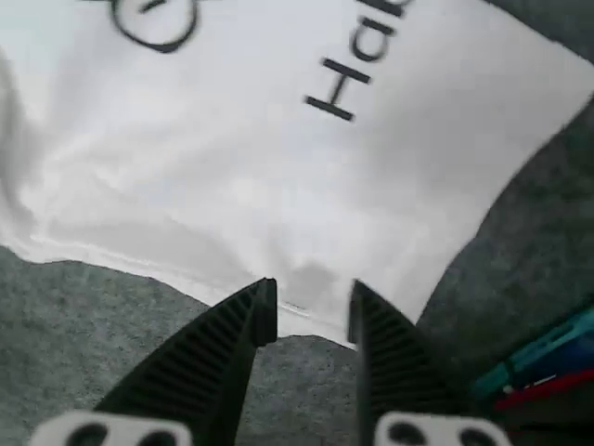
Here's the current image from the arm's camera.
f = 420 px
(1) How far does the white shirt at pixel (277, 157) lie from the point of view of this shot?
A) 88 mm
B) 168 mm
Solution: B) 168 mm
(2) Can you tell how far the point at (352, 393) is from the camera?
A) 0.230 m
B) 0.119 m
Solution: A) 0.230 m
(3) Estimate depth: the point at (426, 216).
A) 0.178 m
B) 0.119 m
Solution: A) 0.178 m
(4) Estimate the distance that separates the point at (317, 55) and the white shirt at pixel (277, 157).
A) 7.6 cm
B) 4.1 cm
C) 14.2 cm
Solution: B) 4.1 cm
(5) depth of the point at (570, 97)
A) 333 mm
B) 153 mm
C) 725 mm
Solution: B) 153 mm
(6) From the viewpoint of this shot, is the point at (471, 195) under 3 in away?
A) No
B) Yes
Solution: A) No
